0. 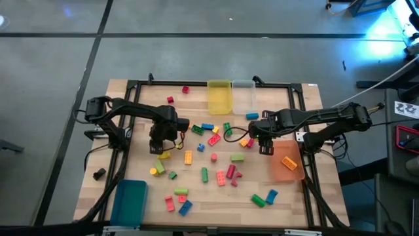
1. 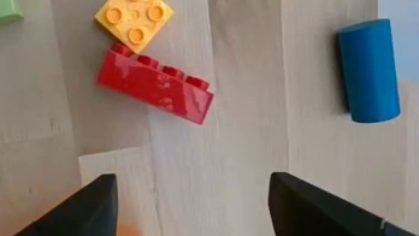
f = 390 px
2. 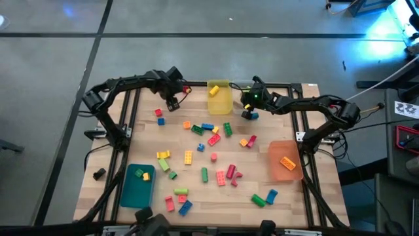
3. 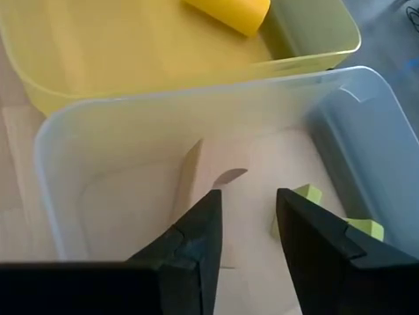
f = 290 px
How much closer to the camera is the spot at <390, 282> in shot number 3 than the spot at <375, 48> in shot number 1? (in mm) 208 mm
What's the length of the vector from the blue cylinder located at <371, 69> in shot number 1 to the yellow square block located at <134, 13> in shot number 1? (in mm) about 150 mm
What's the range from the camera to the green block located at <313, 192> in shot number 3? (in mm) about 169 mm
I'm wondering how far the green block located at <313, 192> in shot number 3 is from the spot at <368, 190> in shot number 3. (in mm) about 53 mm
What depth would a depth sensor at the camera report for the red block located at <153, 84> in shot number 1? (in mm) about 213 mm
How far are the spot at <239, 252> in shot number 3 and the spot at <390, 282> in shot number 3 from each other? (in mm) about 128 mm
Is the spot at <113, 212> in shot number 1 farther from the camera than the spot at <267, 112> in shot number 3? no
